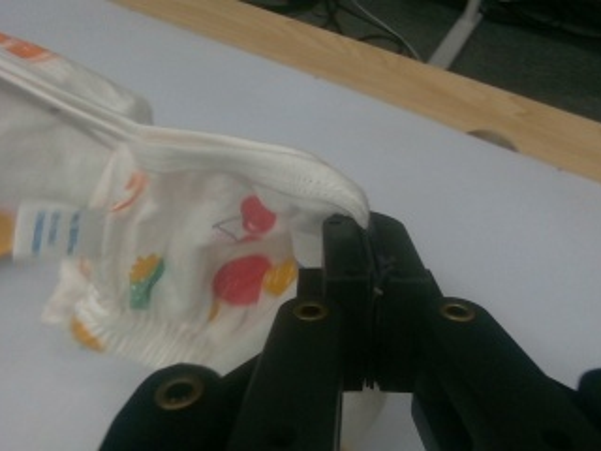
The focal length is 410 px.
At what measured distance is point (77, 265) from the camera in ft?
0.614

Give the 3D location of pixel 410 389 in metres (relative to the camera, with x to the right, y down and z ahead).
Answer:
(0.022, 0.032, 0.079)

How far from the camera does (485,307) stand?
227 millimetres

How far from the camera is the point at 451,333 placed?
6.6cm

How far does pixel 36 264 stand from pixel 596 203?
354mm

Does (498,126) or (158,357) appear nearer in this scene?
(158,357)

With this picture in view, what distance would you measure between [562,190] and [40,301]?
0.333 metres

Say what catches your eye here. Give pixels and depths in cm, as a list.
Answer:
- garment [156, 235]: 16.1 cm

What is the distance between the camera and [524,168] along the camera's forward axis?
0.285 metres

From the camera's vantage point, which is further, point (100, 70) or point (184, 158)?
point (100, 70)

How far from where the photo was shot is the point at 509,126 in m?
0.340

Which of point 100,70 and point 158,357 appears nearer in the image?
point 158,357

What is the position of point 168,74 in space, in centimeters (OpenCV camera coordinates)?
(-10.8, -12.4, 33.8)

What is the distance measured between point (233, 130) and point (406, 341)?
9.95 inches

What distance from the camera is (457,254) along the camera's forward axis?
0.807 ft

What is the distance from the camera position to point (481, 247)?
0.816ft

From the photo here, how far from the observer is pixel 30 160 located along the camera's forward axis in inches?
6.64

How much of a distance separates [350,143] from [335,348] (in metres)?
0.248
